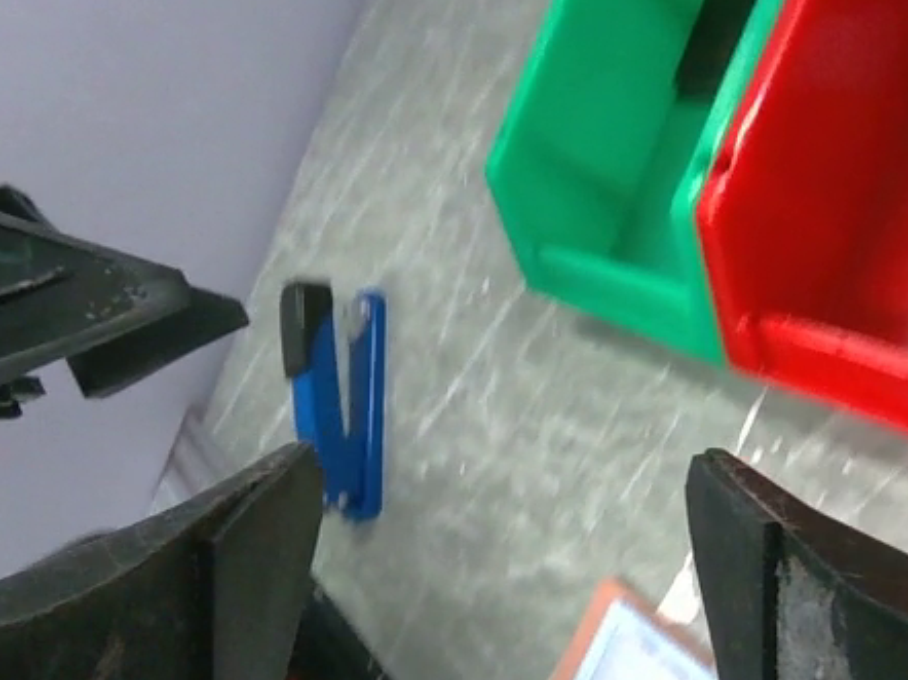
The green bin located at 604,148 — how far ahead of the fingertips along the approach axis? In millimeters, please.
219
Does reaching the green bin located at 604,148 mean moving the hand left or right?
right
